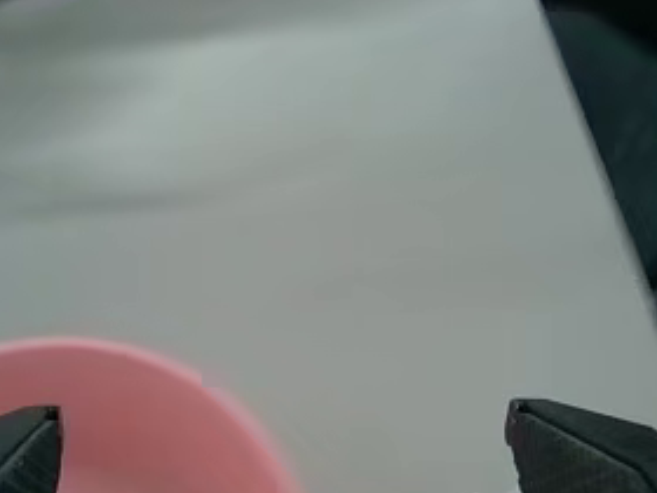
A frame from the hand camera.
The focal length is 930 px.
Q: The point at <29, 66> vs the point at <559, 376>, which is nearer the lens?
A: point at <559, 376>
Q: The point at <557, 233> vs the point at <167, 442>, which is nearer the lens?
A: point at <167, 442>
Q: The point at <348, 17> vs the point at <341, 240>, which is nearer the lens?
A: point at <341, 240>
